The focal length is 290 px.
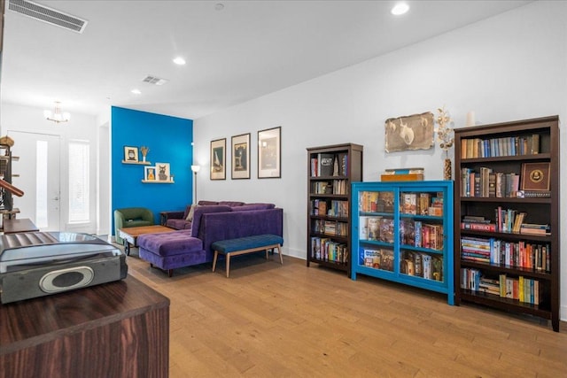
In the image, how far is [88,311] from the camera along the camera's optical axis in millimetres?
732

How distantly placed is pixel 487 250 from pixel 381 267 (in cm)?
115

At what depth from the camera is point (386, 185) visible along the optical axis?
11.4ft

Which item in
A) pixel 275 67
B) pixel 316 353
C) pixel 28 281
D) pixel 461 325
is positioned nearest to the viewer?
pixel 28 281

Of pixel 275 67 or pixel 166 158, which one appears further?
pixel 166 158

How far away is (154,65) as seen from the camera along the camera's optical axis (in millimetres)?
4129

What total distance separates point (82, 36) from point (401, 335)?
15.0ft

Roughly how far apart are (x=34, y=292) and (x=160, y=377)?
0.42 meters

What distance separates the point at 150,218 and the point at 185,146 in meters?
2.05

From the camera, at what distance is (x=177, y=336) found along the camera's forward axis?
2316 mm

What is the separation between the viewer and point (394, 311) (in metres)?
2.80

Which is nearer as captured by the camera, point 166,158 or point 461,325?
point 461,325

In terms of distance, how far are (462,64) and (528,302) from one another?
8.24 feet

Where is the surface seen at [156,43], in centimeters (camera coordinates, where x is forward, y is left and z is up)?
(353, 156, 179)

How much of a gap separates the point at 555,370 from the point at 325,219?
2732 mm

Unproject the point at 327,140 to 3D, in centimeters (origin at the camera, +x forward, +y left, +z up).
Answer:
(452, -69, 77)

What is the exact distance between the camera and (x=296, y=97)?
498 centimetres

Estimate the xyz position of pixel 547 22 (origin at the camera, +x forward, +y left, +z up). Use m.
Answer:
(2.72, -2.49, 1.58)

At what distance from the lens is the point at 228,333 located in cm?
238

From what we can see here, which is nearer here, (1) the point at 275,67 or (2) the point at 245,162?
(1) the point at 275,67

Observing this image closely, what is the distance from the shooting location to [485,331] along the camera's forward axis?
2416 mm

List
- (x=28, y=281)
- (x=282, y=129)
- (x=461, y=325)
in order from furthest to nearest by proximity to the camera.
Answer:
(x=282, y=129) > (x=461, y=325) > (x=28, y=281)

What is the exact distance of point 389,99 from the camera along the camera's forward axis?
12.5ft
